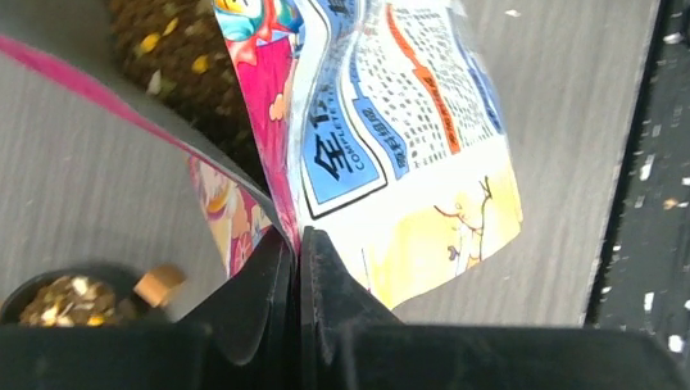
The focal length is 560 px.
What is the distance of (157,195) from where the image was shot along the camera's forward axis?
1.414ft

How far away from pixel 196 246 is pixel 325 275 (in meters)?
0.347

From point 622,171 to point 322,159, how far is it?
1.104 ft

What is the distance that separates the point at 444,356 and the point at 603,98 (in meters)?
0.426

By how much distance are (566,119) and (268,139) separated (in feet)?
1.126

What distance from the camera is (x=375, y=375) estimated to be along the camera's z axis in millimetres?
33

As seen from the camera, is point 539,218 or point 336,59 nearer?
point 336,59

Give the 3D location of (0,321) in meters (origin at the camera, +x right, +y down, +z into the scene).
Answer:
(-0.249, 0.091, 0.385)

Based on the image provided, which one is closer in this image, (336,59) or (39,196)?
(336,59)

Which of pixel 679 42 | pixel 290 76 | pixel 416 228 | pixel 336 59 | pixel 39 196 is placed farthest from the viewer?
pixel 39 196

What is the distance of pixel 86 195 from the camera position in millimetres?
434

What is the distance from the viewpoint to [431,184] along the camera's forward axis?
17.7 centimetres

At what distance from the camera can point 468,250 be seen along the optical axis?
0.190 metres

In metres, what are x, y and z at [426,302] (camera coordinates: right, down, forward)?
(0.059, 0.079, 0.422)

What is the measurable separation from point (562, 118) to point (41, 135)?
1.337ft

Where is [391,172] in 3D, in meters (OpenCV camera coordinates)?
(0.013, -0.007, 0.165)

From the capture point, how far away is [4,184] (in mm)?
437

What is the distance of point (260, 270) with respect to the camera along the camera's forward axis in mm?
105

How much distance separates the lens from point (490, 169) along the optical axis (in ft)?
0.656

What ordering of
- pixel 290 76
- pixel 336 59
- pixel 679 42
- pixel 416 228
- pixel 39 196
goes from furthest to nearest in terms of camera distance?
pixel 39 196 > pixel 679 42 > pixel 416 228 > pixel 336 59 > pixel 290 76

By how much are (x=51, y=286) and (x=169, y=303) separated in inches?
3.45

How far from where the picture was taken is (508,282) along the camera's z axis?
41.9 centimetres

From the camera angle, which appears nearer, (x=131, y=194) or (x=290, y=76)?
(x=290, y=76)
